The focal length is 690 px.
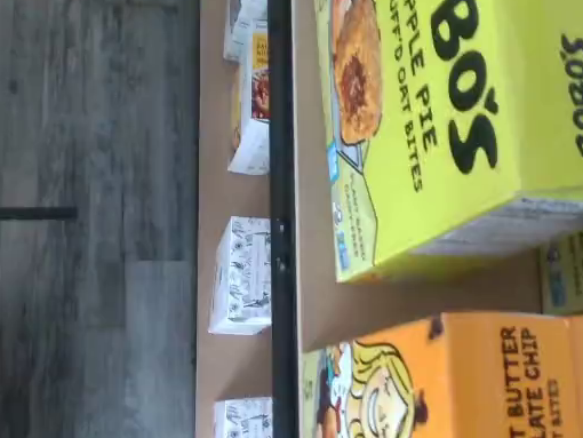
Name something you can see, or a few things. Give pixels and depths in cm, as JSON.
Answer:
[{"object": "carton", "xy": [469, 413], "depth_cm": 16.5}]

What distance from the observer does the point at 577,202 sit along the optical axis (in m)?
0.194

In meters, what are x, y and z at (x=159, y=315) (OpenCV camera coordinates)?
(-0.194, 0.141, 1.015)

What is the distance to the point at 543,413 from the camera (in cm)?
16.8

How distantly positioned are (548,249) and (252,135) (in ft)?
1.865

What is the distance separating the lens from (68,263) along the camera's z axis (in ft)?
3.308

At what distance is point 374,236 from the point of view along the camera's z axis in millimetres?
279

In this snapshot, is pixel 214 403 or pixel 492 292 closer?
pixel 492 292

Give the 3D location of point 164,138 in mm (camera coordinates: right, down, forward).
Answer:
(-199, -125, 1089)

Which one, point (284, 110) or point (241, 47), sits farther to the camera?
point (241, 47)

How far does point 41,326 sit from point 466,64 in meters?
0.889

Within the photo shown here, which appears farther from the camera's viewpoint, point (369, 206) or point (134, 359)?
point (134, 359)

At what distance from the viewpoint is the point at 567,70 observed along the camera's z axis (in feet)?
0.635

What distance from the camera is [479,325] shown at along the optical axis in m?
0.170

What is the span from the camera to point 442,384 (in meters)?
0.168

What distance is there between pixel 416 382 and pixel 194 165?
0.933m

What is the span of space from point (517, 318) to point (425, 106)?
0.089m

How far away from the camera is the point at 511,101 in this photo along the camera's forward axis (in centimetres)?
19.1
